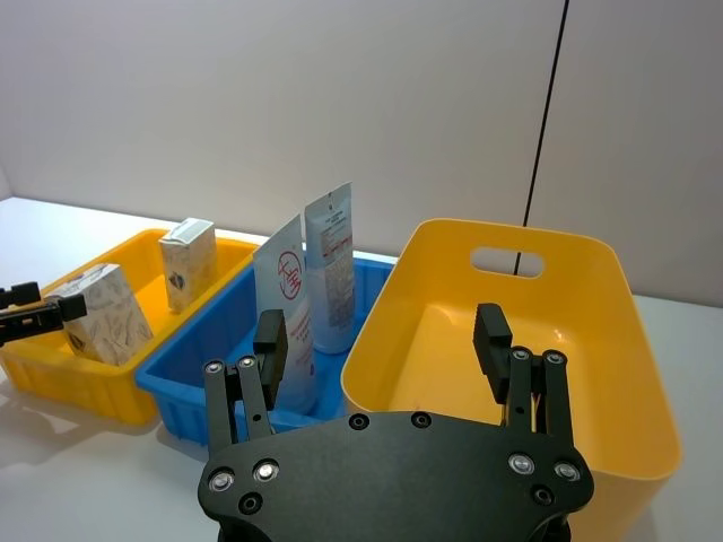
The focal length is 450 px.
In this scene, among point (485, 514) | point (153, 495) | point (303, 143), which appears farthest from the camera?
point (303, 143)

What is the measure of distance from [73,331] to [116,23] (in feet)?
1.593

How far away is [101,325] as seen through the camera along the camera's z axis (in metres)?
0.396

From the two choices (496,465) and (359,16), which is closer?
(496,465)

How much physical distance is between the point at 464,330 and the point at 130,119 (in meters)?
0.610

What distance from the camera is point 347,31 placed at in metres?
0.552

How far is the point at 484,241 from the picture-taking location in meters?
0.494

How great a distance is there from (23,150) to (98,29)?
1.025 ft

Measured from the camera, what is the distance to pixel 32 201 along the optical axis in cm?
80.8

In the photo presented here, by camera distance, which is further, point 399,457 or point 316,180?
point 316,180

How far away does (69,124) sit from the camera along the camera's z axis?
2.439ft

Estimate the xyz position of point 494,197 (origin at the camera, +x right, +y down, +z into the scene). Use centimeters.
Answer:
(17.8, -9.9, 60.3)

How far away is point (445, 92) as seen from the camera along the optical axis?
555 mm

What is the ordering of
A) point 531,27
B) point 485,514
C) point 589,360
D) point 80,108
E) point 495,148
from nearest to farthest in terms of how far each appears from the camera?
point 485,514 → point 589,360 → point 531,27 → point 495,148 → point 80,108

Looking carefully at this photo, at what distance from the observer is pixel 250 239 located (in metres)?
0.729

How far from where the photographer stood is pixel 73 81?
70.0 centimetres

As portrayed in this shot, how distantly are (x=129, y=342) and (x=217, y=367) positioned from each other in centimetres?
32.5

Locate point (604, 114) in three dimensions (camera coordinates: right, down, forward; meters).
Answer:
(0.284, -0.182, 0.518)

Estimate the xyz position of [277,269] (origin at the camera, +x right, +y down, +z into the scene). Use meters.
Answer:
(-0.063, 0.000, 0.324)

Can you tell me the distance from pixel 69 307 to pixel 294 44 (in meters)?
0.427

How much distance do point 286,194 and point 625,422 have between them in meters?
0.539

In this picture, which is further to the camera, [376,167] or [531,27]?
[376,167]

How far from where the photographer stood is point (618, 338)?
1.220 ft
